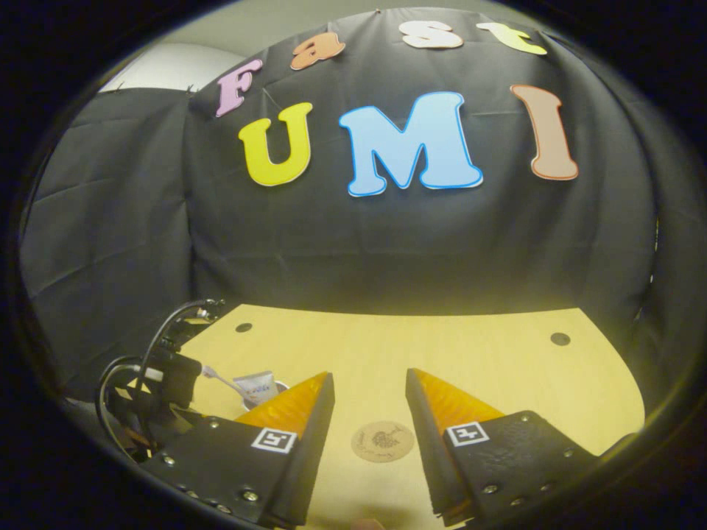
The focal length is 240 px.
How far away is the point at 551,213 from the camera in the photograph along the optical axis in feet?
1.299

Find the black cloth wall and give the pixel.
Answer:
(362, 243)

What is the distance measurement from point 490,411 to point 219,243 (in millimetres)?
1007

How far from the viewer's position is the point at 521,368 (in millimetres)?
317

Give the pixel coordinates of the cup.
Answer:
(280, 387)

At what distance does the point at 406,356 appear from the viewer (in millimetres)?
439

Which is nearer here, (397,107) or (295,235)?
(397,107)

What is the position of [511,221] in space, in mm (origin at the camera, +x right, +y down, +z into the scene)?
(366, -117, 455)

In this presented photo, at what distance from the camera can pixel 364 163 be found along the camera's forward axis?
1.936 feet

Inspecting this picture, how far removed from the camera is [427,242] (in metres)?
0.572

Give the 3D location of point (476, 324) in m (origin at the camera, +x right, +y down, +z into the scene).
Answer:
(0.295, 0.160, 0.497)

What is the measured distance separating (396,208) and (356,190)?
13.3 centimetres

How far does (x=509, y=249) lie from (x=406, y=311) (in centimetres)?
34.6

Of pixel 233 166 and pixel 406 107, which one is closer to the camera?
pixel 406 107

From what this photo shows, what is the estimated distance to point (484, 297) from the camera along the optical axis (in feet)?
1.775

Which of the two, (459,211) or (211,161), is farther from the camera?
(211,161)

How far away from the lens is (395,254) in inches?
24.56

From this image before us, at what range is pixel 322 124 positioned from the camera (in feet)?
1.966

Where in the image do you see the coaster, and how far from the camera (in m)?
(383, 441), 0.238 m

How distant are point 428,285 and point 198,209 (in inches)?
38.06
